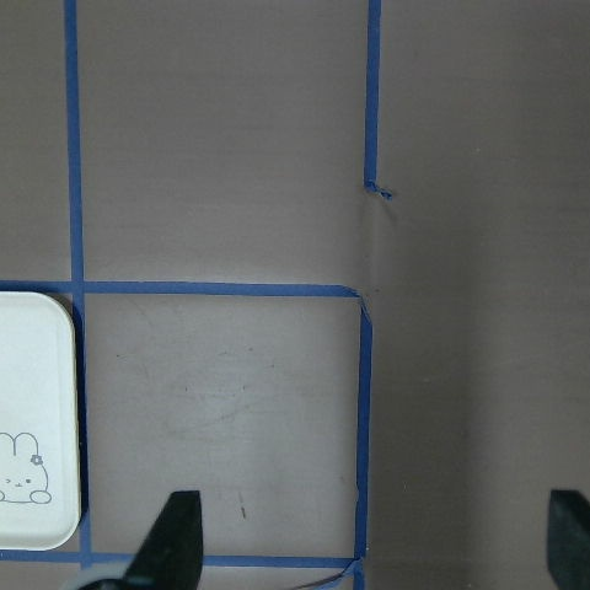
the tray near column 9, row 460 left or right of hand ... left
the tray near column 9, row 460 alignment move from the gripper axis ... 29.5 cm to the left, 11.8 cm down
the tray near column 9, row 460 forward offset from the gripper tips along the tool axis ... 31.3 cm
